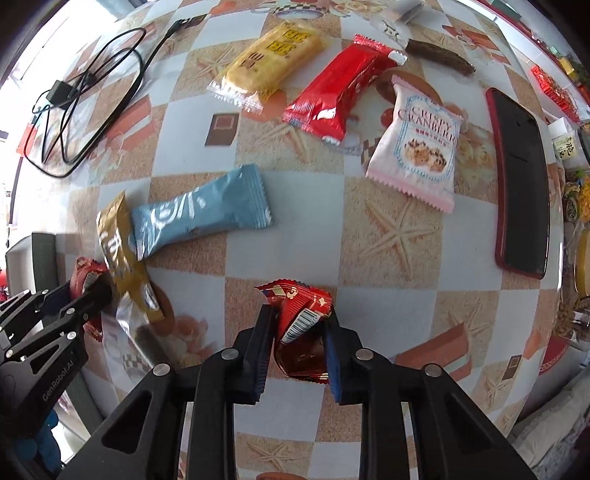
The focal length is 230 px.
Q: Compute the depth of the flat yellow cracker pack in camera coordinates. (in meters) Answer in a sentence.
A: The depth of the flat yellow cracker pack is 0.12 m.
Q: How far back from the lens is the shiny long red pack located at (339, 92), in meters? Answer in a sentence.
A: Seen from the camera, the shiny long red pack located at (339, 92) lies at a depth of 0.11 m.
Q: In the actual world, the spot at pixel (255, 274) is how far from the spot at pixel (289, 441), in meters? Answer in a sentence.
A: The distance separating the spot at pixel (255, 274) and the spot at pixel (289, 441) is roughly 0.15 m.
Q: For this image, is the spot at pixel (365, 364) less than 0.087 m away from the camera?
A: yes
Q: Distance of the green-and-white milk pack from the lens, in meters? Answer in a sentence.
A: I'd need a view that shows the green-and-white milk pack, and this one doesn't.
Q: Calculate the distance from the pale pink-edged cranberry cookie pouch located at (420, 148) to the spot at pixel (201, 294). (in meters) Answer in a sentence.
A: The spot at pixel (201, 294) lies at a distance from the pale pink-edged cranberry cookie pouch located at (420, 148) of about 0.18 m.
